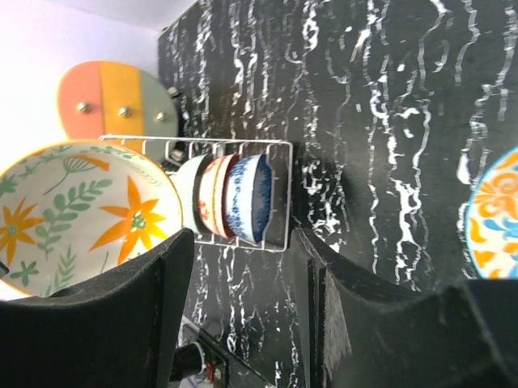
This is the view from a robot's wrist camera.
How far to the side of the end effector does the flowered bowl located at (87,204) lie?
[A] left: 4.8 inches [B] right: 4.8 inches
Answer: A
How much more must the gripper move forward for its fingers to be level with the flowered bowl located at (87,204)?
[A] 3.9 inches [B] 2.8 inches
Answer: B
